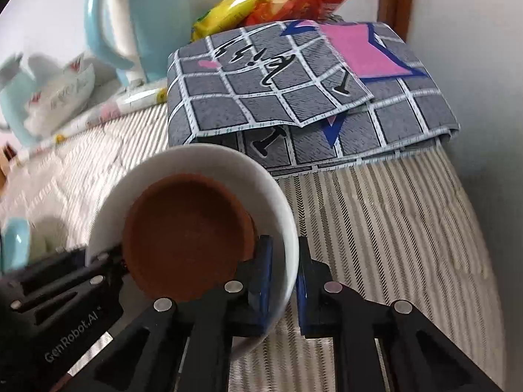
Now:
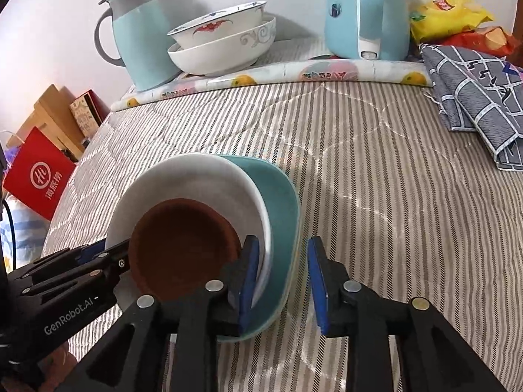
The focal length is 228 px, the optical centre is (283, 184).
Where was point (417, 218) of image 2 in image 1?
hidden
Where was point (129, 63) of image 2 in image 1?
[13, 128]
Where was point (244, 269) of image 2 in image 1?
on the gripper
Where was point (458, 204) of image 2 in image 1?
hidden
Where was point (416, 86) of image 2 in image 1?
hidden
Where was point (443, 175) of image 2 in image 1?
hidden
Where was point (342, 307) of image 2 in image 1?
on the gripper
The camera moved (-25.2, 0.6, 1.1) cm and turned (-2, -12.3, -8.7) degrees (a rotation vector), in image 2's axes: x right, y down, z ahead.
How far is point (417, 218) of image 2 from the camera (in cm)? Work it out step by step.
In image 1: hidden, so can't triangulate
Depth ≈ 17.3 cm
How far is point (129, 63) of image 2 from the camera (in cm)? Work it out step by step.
In image 1: (13, 128)
Lens distortion: too large to triangulate
Depth ≈ 33.6 cm
